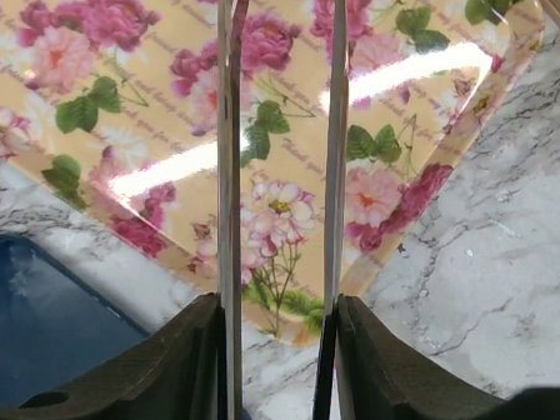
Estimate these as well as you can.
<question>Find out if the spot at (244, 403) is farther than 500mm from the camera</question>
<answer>no</answer>
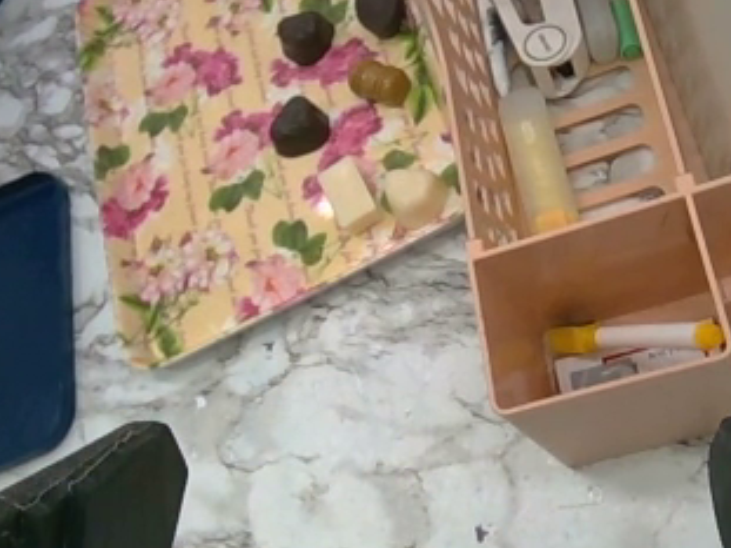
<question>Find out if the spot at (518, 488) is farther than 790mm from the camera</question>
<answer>no</answer>
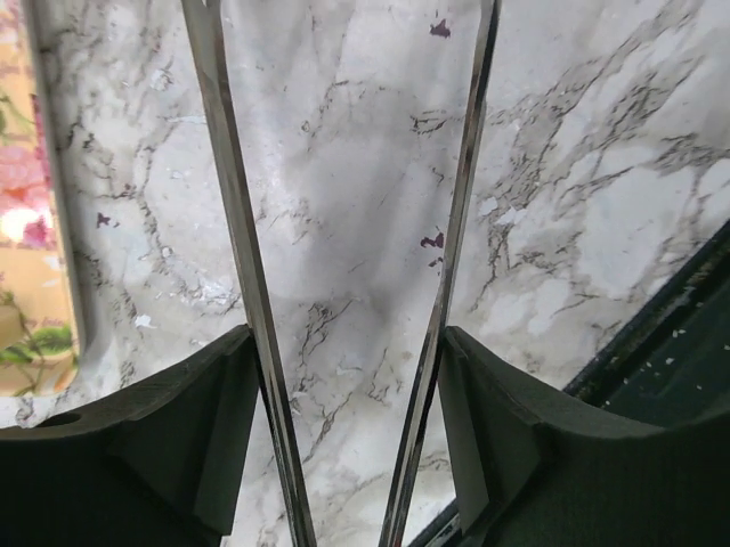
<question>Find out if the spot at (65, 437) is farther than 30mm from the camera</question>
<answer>yes</answer>
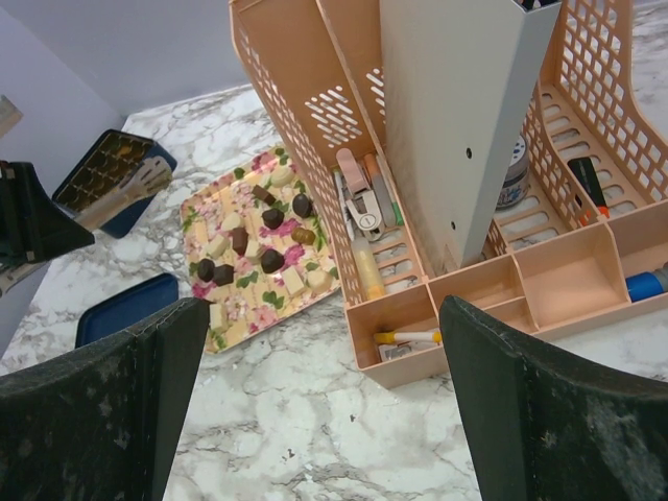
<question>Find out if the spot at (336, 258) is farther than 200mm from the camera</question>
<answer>yes</answer>
